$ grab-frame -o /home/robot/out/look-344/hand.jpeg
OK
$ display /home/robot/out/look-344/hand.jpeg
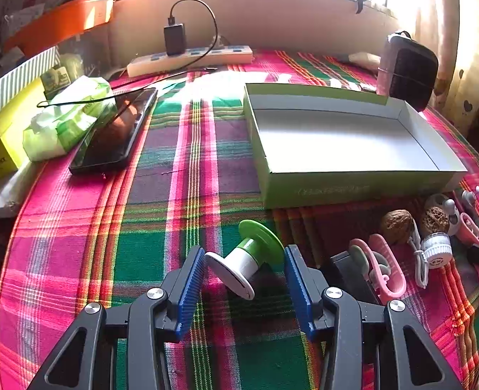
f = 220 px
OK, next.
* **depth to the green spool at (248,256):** 4.1 inches
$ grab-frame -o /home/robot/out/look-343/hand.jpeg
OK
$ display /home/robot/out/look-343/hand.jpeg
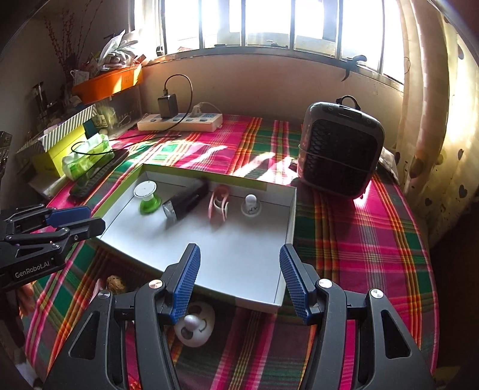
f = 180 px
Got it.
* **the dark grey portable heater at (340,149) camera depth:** 8.2 inches
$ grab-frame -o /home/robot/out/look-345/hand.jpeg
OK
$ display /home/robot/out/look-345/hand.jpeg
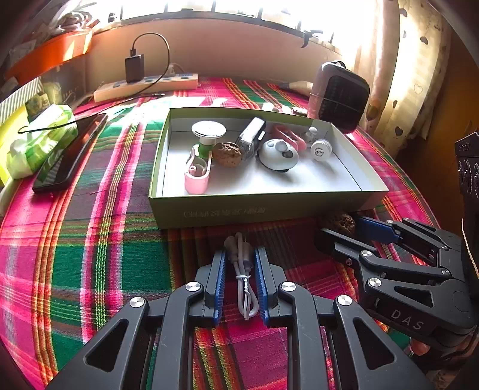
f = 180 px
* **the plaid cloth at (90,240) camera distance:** 4.4 inches
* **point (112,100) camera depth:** 11.2 inches
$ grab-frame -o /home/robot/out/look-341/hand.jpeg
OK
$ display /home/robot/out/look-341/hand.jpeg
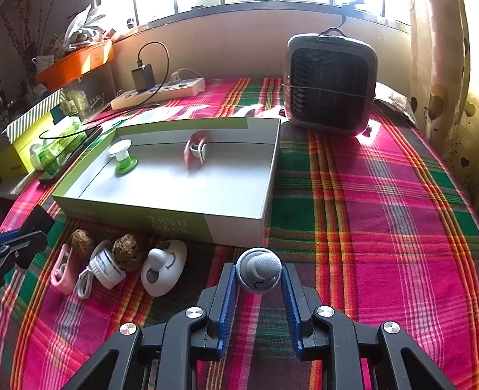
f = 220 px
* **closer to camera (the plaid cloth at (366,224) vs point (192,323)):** point (192,323)
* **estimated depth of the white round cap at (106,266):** 5.3 inches
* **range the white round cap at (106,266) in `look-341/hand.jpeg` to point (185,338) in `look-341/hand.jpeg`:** 4.2 inches
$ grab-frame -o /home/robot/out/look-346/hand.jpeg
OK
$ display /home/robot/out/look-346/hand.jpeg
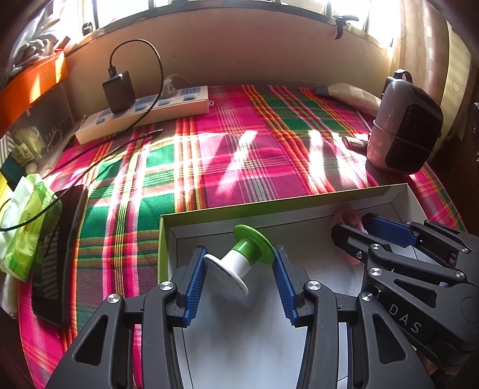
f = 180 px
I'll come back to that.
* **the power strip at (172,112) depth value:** 9.5 inches
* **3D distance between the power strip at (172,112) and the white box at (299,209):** 9.1 inches
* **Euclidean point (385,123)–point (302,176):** 5.1 inches
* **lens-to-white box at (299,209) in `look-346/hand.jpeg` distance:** 5.2 inches
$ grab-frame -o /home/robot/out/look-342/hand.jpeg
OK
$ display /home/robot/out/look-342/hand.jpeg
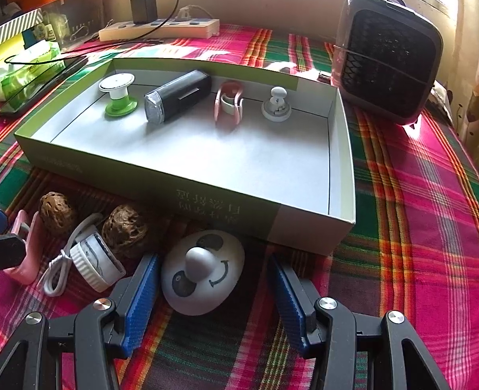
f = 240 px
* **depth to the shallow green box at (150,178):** 4.6 inches
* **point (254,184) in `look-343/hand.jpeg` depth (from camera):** 9.2 inches
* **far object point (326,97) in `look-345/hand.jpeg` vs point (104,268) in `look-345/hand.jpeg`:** point (326,97) in `look-345/hand.jpeg`
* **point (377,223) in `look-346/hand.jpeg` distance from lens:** 5.1 inches
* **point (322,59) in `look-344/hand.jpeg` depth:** 17.8 inches
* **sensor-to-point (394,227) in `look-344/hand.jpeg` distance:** 4.6 inches
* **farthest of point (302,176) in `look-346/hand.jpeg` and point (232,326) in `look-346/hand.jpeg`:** point (302,176) in `look-346/hand.jpeg`
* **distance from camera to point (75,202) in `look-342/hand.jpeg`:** 5.4 inches
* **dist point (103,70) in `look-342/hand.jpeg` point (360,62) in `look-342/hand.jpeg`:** 10.6 inches
